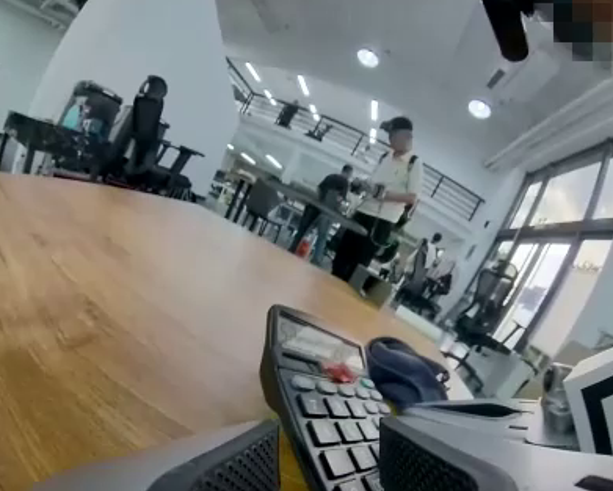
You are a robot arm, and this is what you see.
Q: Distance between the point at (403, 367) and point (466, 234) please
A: Approximately 640.1cm.
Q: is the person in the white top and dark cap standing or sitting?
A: they're standing up.
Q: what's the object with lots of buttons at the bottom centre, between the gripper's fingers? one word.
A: calculator
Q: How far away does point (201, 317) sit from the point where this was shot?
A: Approximately 22.2cm.
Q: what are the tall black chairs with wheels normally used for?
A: they're used for sitting at a desk while working.
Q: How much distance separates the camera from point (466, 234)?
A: Approximately 529.7cm.
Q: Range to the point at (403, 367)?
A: Approximately 21.4cm.
